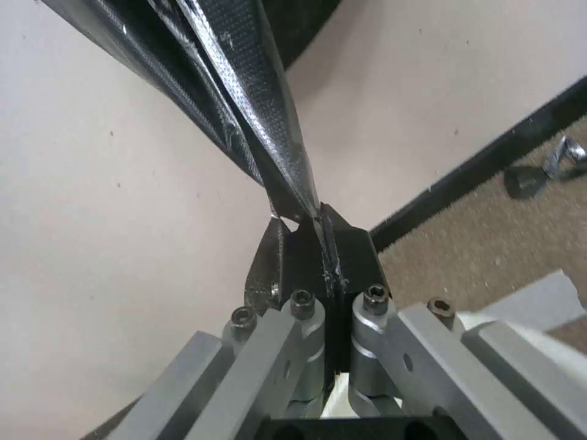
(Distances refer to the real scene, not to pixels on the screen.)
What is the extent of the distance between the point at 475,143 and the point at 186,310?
0.62 metres

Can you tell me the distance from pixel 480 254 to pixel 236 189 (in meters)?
0.41

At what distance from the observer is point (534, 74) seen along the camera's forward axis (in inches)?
16.42

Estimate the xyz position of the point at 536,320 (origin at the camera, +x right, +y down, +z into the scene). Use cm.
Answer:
(34.2, 10.8, 40.9)

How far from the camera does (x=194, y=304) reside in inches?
25.39

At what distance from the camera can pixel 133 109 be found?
14.87 inches

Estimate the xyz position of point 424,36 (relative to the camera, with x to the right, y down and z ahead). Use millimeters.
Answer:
(164, -174, 370)

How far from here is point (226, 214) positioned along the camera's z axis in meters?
0.50

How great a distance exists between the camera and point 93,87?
35.5 centimetres

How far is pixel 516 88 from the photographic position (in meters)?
0.43

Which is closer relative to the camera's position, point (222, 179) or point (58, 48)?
point (58, 48)

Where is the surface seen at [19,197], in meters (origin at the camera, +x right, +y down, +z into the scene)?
(-0.411, -0.023, 0.433)

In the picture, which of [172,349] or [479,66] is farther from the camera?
[172,349]

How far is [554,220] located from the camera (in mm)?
435

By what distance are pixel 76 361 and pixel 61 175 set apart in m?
0.49

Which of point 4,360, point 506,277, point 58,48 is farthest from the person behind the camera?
point 4,360

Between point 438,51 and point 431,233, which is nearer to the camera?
point 438,51

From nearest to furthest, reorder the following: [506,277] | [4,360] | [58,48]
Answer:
[58,48], [506,277], [4,360]

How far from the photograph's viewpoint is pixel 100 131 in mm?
389

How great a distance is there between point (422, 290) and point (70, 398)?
97.7cm

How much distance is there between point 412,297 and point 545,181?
248mm

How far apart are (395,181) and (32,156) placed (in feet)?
1.80

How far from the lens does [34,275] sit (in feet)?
1.75
